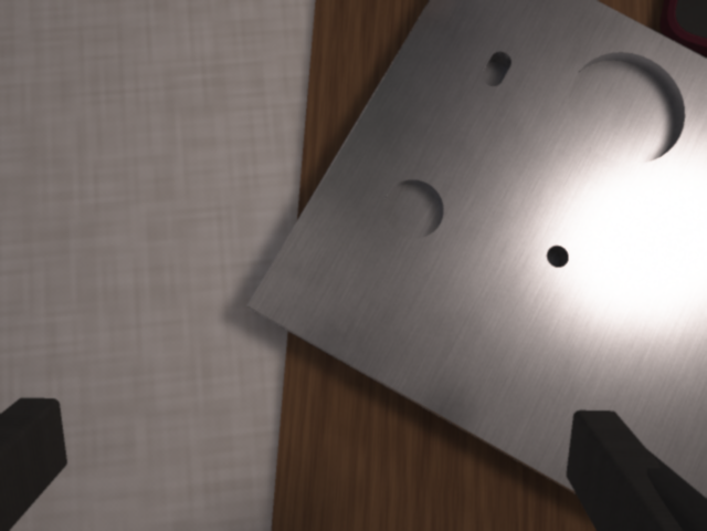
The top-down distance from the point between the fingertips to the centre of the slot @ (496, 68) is 13 centimeters.
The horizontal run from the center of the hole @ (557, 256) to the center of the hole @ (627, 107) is 6 centimeters.
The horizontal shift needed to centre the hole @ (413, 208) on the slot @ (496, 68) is 6 centimeters.
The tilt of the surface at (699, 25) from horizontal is 0 degrees.
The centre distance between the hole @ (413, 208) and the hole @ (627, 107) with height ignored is 9 centimeters.
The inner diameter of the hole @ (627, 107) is 4 centimeters.
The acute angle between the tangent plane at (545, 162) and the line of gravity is 90 degrees.
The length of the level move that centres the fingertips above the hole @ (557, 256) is 9 centimeters.
